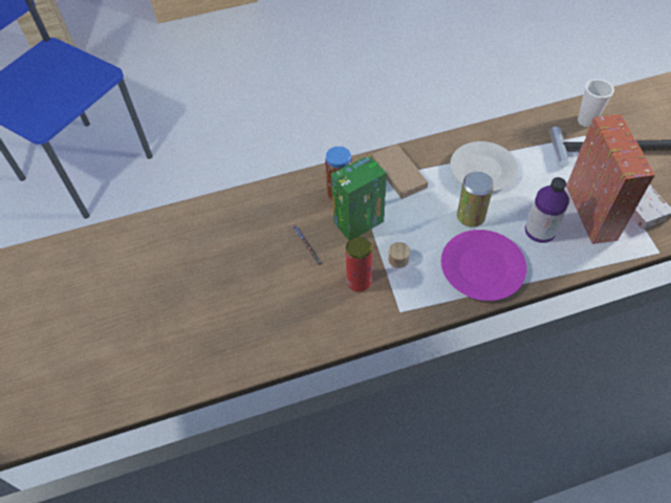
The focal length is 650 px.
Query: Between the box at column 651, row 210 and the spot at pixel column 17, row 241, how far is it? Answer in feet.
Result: Somewhere around 7.4 feet.
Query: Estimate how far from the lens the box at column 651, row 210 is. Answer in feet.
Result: I'd say 4.7 feet.
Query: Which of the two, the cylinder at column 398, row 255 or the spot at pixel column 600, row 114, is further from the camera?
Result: The spot at pixel column 600, row 114 is deeper.
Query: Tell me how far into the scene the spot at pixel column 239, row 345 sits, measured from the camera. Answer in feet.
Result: Maybe 4.3 feet.
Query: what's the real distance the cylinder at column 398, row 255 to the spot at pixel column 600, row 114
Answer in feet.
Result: Just about 2.2 feet.
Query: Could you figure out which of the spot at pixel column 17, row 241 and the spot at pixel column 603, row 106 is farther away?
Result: The spot at pixel column 17, row 241 sits farther back.
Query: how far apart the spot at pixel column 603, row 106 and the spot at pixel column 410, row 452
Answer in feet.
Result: approx 3.2 feet
